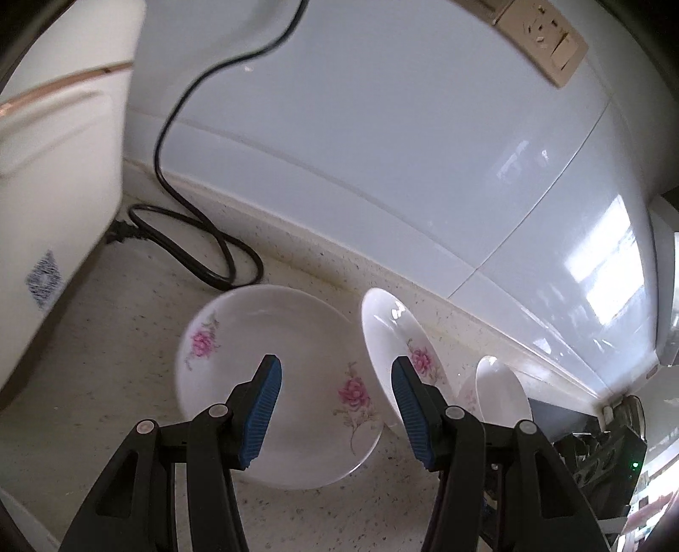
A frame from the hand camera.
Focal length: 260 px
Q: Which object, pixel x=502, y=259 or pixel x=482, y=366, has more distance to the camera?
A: Pixel x=502, y=259
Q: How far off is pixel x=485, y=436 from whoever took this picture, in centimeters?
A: 6.3 cm
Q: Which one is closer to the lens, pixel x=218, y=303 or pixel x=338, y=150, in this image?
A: Pixel x=218, y=303
